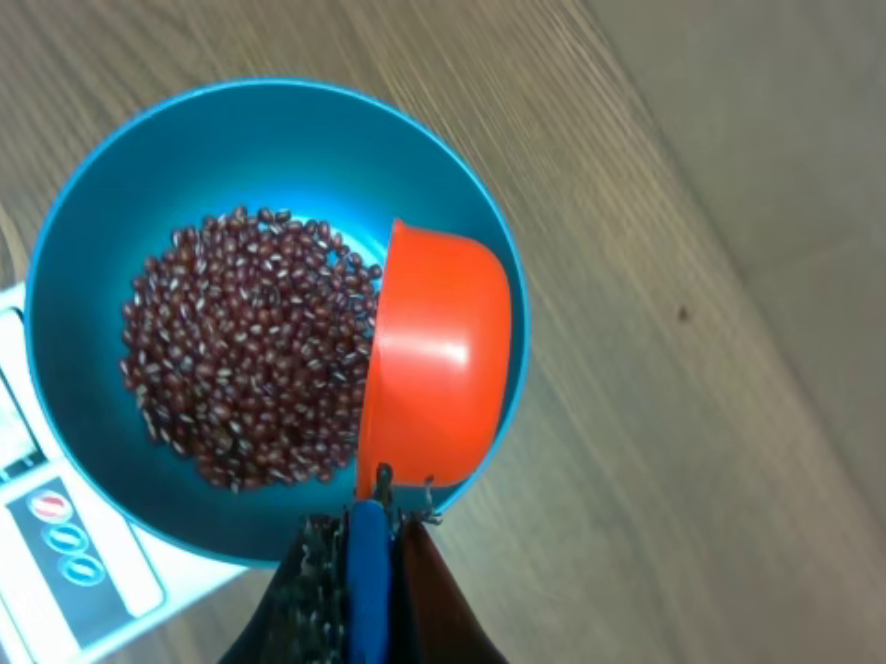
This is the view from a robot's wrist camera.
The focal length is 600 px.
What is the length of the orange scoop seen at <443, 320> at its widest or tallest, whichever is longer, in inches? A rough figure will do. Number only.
2
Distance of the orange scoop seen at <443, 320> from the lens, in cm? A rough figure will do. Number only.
12
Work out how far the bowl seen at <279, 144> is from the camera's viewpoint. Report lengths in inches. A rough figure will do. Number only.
9
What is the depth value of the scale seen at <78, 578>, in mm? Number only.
242
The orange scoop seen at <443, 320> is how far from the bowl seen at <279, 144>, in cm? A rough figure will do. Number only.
15
